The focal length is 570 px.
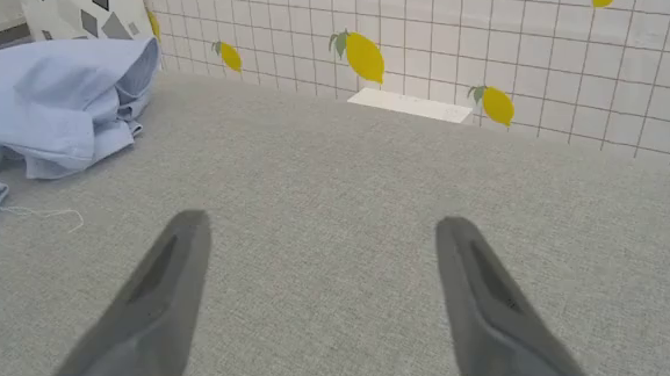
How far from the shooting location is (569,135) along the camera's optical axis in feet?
3.011

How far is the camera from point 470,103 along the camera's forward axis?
3.273 ft

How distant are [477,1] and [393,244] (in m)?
0.686

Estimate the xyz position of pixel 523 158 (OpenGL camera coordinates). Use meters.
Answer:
(0.134, 0.021, -0.414)

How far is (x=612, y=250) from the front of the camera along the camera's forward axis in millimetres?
323

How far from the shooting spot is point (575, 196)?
1.212 ft

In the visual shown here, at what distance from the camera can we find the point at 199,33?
125.3cm

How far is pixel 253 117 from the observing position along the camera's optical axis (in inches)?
19.54

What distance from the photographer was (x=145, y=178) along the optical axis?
408 mm

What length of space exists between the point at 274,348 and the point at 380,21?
0.833 meters

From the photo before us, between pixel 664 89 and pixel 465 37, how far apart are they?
0.979 ft

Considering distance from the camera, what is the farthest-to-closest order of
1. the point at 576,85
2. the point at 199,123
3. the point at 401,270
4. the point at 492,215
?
the point at 576,85
the point at 199,123
the point at 492,215
the point at 401,270

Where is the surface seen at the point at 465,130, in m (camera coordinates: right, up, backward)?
(0.100, 0.044, -0.443)

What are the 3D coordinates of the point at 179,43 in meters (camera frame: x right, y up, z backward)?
(-0.358, 0.336, -1.300)

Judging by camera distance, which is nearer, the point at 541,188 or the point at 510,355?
the point at 510,355

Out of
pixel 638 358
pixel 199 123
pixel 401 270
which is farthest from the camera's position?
pixel 199 123

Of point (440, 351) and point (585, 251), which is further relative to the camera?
point (585, 251)

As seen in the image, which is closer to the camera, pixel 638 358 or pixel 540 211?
pixel 638 358

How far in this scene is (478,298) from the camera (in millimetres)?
88

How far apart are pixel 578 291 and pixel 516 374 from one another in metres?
0.243

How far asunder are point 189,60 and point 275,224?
1.041 meters

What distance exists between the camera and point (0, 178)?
425 mm

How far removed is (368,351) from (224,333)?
0.072 metres
